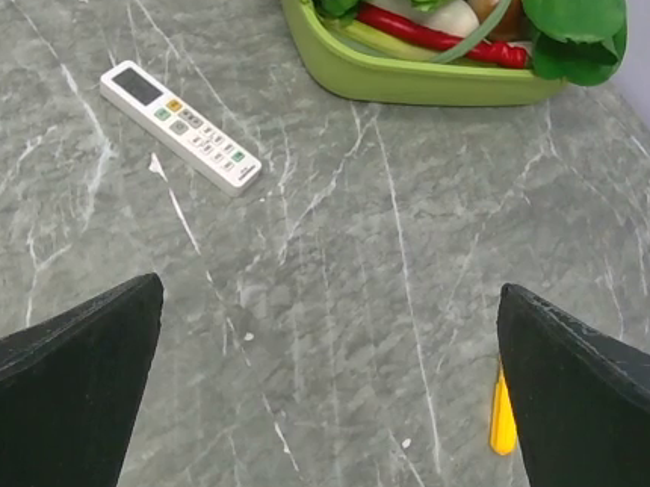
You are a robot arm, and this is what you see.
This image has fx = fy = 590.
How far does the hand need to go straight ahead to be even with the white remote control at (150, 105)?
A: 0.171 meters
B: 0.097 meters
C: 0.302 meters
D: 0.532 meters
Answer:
C
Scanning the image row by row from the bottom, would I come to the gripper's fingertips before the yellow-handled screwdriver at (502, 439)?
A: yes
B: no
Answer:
B
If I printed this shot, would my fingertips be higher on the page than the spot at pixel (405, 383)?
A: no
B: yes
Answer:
B
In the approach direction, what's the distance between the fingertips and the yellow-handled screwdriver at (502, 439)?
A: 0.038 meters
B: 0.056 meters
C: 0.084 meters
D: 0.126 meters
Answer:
C
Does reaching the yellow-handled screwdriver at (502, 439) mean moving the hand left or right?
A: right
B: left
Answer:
A
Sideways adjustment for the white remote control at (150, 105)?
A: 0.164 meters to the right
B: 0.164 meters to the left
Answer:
B
